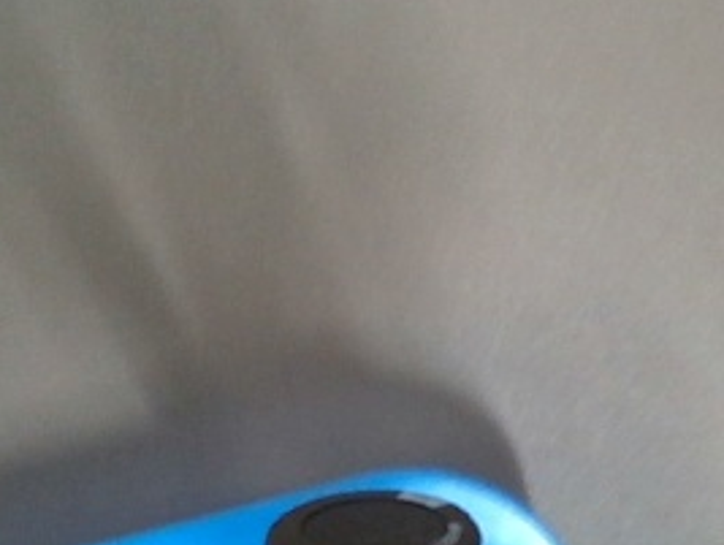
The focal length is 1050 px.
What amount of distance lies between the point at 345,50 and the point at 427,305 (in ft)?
0.18

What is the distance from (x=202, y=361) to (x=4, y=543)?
6.3cm

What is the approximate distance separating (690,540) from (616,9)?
0.392 feet

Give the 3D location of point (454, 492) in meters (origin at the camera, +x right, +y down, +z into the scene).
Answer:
(0.018, 0.042, 0.199)

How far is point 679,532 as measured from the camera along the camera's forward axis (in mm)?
236

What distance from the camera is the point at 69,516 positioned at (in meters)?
0.23

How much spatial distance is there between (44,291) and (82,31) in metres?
0.05

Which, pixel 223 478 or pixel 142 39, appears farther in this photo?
pixel 223 478

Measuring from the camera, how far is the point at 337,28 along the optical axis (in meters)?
0.21

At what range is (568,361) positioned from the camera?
0.23 m

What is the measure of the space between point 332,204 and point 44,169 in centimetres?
5.7

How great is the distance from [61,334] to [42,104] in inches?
1.83

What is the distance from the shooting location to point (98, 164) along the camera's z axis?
218mm

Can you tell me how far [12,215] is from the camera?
22.0 centimetres

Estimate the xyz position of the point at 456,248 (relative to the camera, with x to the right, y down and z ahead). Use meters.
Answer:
(0.020, -0.005, 0.221)

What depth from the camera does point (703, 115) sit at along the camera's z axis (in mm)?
215

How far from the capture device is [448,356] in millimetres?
226

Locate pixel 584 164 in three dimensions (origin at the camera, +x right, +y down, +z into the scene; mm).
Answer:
(46, -22, 217)

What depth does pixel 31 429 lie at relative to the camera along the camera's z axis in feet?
0.76
